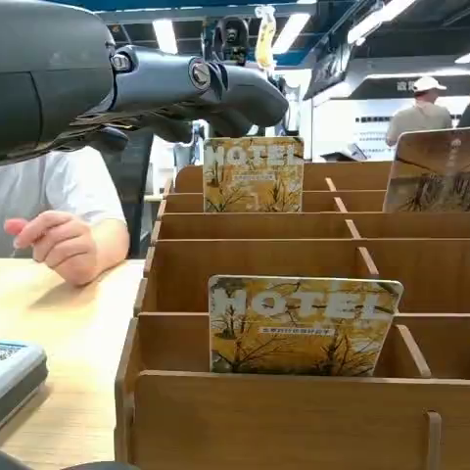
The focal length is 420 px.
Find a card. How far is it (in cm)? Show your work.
Position in the image: (303, 326)
Edges: (210, 323), (389, 328)
Apparent span = sqrt((389 - 210)**2 + (328 - 323)**2) = 179 px
True span ~ 4.5 cm
Depth = focal length * true span / apparent span = 420 * 4.5 / 179 = 10.6 cm
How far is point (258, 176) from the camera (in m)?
0.188
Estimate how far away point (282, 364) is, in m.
0.117
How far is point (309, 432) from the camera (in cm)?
11.2
